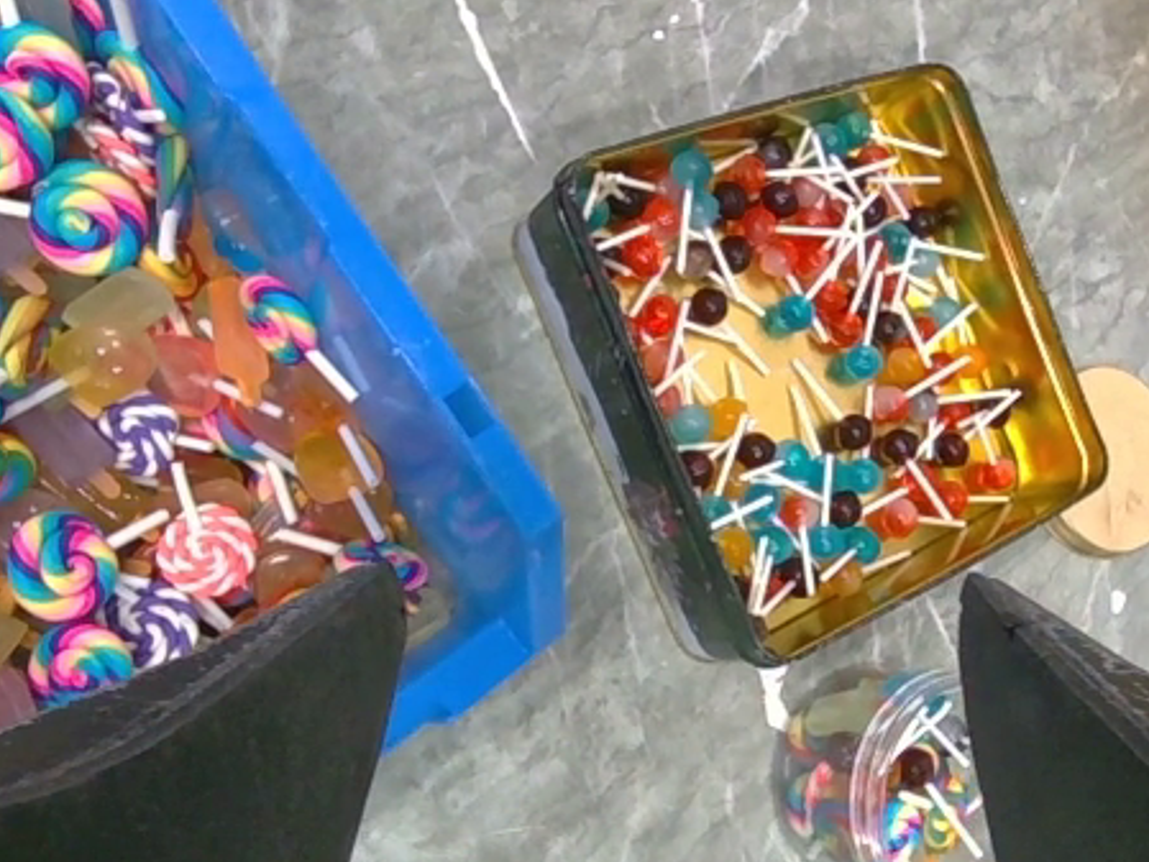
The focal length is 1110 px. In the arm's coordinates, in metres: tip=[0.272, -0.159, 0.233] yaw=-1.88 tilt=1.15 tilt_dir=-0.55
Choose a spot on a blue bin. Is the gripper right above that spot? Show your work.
Blue bin: pixel (495, 525)
Where the gripper would land: (376, 648)
Gap right in the image ≈ 0.009 m
Gap up in the image ≈ 0.026 m
Image right, in the arm's axes = (cos(yaw), sin(yaw)) = (cos(-1.88), sin(-1.88)) = (-0.304, -0.953)
Image up, in the arm's axes = (-sin(yaw), cos(yaw)) = (0.953, -0.304)
Move = gap right × image right + gap up × image up = 0.009 × (-0.304, -0.953) + 0.026 × (0.953, -0.304) = (0.022, -0.016) m
Target = tip + move = (0.272, -0.159) + (0.022, -0.016) = (0.294, -0.175) m
Length of the move = √(0.022² + (-0.016)²) = 0.027 m
Lined up (within 0.02 m)? 0.027 ≥ 0.02, so no
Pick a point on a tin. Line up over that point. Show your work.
Tin: pixel (1063, 423)
Where the gripper would land: (376, 648)
Gap right in the image ≈ 0.242 m
Gap up in the image ≈ 0.090 m
Image right, in the arm's axes = (cos(yaw), sin(yaw)) = (cos(-1.88), sin(-1.88)) = (-0.304, -0.953)
Image up, in the arm's axes = (-sin(yaw), cos(yaw)) = (0.953, -0.304)
Move = gap right × image right + gap up × image up = 0.242 × (-0.304, -0.953) + 0.090 × (0.953, -0.304) = (0.012, -0.258) m
Target = tip + move = (0.272, -0.159) + (0.012, -0.258) = (0.284, -0.417) m
Length of the move = √(0.012² + (-0.258)²) = 0.258 m
Lined up already (within 0.02 m)? 0.258 ≥ 0.02, so no
